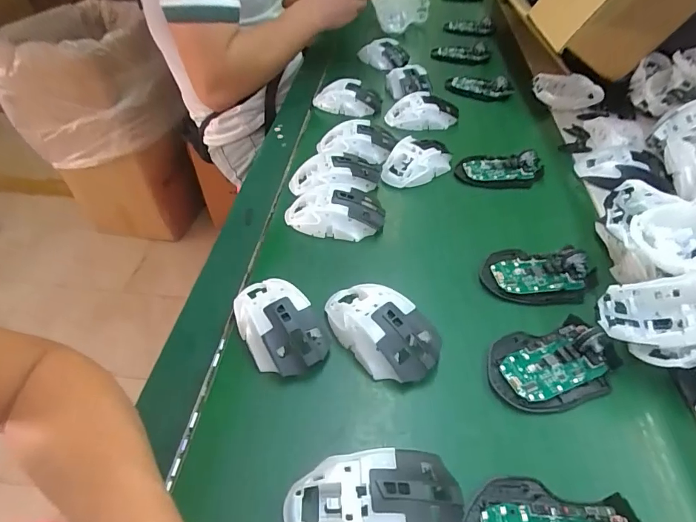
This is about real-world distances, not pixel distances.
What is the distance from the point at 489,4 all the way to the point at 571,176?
770mm

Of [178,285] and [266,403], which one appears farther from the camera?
[178,285]

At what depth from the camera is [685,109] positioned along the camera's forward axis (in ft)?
1.805

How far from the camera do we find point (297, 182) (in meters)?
0.558

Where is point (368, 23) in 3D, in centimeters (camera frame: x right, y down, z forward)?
(5.1, -58.7, 104.6)

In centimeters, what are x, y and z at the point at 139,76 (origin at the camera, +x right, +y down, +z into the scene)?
(-57.4, -50.7, 115.5)

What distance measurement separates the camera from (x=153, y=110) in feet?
4.192

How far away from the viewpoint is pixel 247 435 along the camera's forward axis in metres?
0.334

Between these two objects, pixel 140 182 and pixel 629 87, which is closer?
pixel 629 87

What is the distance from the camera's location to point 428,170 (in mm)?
564

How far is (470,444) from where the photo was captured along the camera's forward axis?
324 millimetres

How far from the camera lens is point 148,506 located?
22.1cm

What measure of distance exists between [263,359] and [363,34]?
962 millimetres

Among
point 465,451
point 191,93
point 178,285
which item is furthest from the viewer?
point 178,285

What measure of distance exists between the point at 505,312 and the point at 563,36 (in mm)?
383

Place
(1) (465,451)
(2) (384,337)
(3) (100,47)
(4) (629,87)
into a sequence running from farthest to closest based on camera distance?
(3) (100,47)
(4) (629,87)
(2) (384,337)
(1) (465,451)

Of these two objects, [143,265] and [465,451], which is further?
[143,265]

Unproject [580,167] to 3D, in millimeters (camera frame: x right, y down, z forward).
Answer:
(316, -127, 580)

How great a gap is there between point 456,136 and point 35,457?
0.645m

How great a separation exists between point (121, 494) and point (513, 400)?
0.936ft

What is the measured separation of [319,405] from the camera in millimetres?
345

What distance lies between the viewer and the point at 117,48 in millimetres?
1141

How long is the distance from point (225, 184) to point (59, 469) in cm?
134.2
